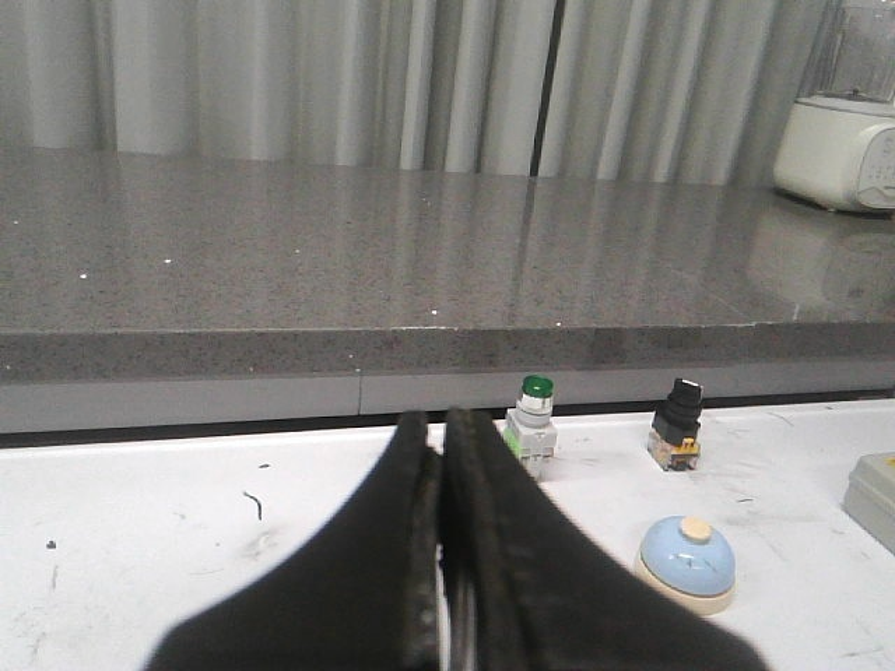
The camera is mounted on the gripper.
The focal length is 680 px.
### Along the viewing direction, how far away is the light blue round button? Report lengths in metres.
Approx. 0.437 meters.

